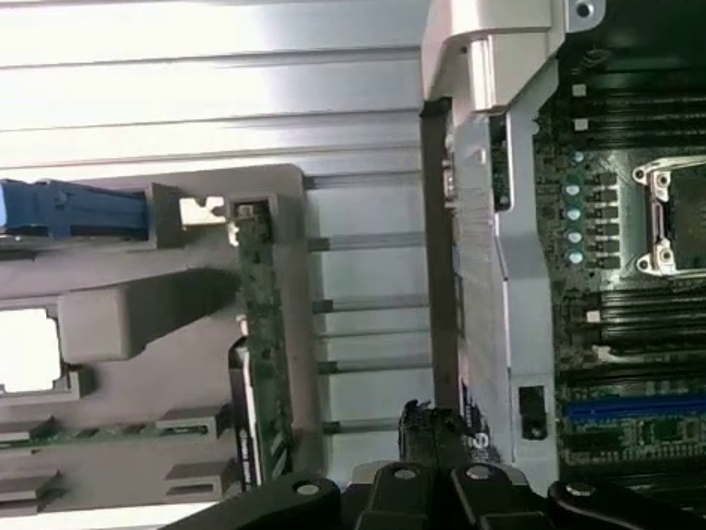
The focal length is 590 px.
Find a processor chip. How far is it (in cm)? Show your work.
Pixel: (24, 348)
Endpoints: (21, 310), (26, 392)
Span in the image = sqrt((26 - 21)^2 + (392 - 310)^2) = 82 px
Physical span: about 5.0 cm
Depth = focal length * physical span / span in the image = 590 * 5.0 / 82 = 36.0 cm
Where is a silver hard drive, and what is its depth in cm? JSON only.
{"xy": [69, 208], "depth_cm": 25.2}
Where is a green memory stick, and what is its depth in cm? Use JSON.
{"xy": [93, 435], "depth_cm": 35.7}
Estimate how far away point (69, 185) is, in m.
0.255
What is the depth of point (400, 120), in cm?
37.7
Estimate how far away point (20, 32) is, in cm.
37.2
